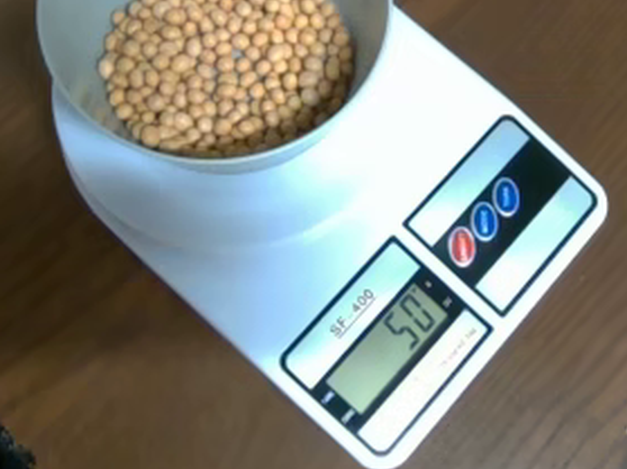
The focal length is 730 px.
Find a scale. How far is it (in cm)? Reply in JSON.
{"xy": [367, 252], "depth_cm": 29.1}
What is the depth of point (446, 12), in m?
0.35
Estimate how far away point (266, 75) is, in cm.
27.9
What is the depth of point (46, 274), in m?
0.30
